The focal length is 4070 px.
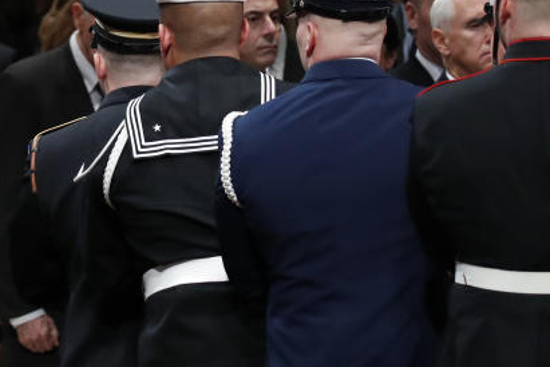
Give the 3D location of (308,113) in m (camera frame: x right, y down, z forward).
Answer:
(0.08, -0.16, 9.41)

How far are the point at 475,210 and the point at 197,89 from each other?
4.93ft

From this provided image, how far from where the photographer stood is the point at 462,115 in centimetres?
884

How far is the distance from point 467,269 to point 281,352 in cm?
65

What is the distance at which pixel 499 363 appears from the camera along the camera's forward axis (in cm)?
879

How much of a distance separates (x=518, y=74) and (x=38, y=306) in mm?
4329

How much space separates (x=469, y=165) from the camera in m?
8.77

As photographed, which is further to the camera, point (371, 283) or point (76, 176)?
point (76, 176)

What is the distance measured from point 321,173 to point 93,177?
113cm

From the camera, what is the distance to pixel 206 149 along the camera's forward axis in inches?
396

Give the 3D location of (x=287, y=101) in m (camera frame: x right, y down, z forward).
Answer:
(0.03, -0.19, 9.49)

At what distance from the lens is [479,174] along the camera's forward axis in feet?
28.8

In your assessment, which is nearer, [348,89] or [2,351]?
[348,89]

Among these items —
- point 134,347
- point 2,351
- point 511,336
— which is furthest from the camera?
point 2,351

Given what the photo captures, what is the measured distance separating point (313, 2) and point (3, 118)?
15.5 ft

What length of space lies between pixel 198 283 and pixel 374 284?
2.72 ft

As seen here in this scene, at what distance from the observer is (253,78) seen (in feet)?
33.7

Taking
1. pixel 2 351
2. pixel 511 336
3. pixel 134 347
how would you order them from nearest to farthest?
pixel 511 336 < pixel 134 347 < pixel 2 351

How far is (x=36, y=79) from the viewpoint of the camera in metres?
14.2

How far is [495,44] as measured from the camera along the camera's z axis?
9.33m

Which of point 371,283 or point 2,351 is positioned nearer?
point 371,283

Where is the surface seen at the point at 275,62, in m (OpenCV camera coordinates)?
(0.00, -0.46, 15.34)

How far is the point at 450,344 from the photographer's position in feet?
29.5
